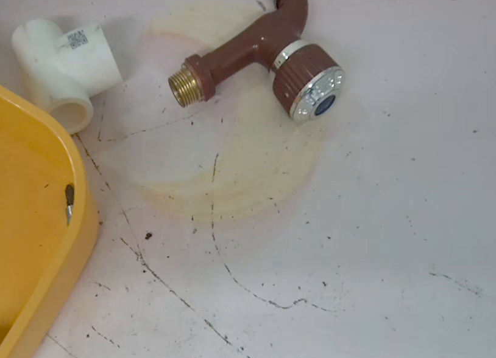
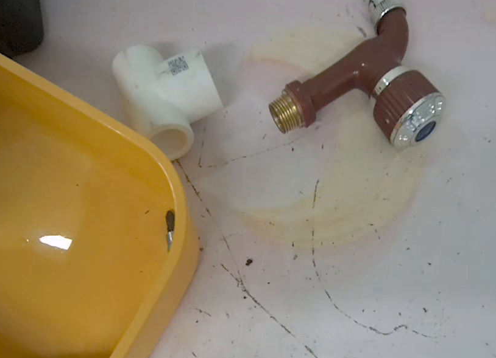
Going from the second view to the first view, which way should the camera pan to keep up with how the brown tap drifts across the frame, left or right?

left

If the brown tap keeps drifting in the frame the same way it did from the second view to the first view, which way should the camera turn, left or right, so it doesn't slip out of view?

left

